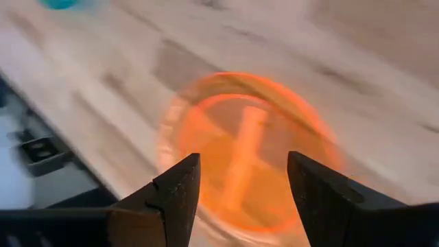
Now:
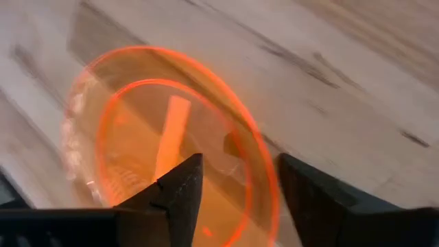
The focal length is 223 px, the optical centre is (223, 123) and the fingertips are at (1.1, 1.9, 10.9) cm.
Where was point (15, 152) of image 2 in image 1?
[103, 154]
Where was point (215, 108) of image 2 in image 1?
[284, 116]
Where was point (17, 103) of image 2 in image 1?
[106, 116]
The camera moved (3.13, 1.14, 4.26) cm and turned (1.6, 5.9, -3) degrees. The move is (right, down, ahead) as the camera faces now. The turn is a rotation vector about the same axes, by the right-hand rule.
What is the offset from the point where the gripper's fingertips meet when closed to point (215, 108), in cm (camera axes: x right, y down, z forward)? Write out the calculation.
In image 1: (284, 116)
Lens distortion: small
Without the rotation = (284, 116) rotated by (-1.6, -5.9, 3) degrees = (260, 125)
Shift in x = 260 - 215 = 45 px
Pixels from centre = 260 - 223 = 37 px
Depth = (focal length · move right - pixels from centre · move ahead) / shift = (223 · 3.13 - 37 · 4.26) / 45 = (697.99 - 157.62) / 45 = 540.37 / 45 = 12.0 cm
Right of the camera = (x - centre x) · depth / focal length = (215 - 223) · 12.0 / 223 = -0.4 cm
Down from the camera = (y - centre y) · depth / focal length = (108 - 123) · 12.0 / 223 = -0.8 cm
From the fingertips = (right, down, depth) - fingertips = (-0.4, -0.8, 12.0) - (1.1, 1.9, 10.9) = (-1.5, -2.7, 1.1) cm
Would closing now pinch that exact spot? no
